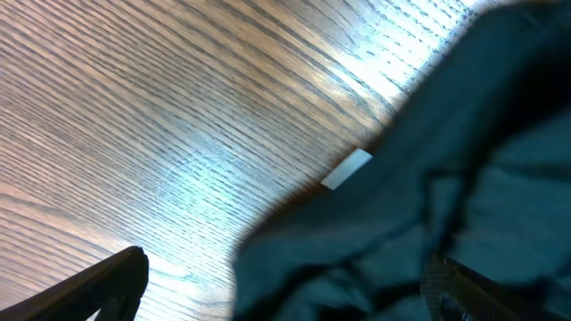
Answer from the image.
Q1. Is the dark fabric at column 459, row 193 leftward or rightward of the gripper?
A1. right

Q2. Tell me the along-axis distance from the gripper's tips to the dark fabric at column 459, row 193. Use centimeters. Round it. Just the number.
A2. 6

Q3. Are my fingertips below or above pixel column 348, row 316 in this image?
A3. above

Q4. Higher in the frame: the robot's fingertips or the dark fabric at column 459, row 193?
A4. the dark fabric at column 459, row 193

